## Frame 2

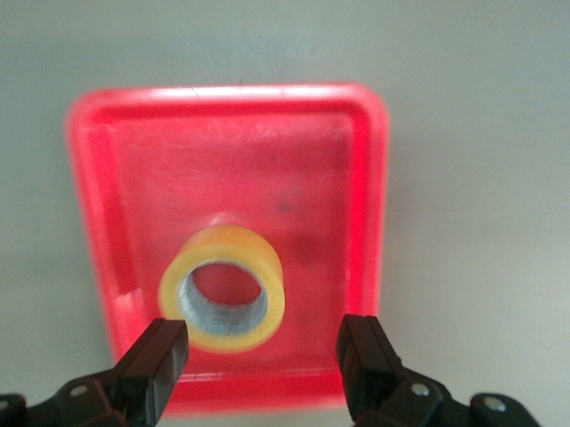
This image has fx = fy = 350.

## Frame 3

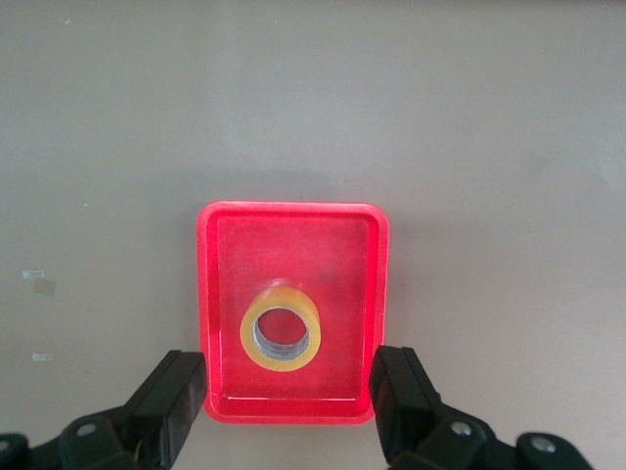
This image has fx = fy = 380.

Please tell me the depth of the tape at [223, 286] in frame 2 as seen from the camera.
360 mm.
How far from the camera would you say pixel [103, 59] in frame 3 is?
516 mm.
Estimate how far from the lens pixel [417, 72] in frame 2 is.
303 mm.
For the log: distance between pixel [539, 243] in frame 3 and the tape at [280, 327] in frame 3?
407 mm.
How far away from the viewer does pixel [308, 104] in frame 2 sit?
293 mm.
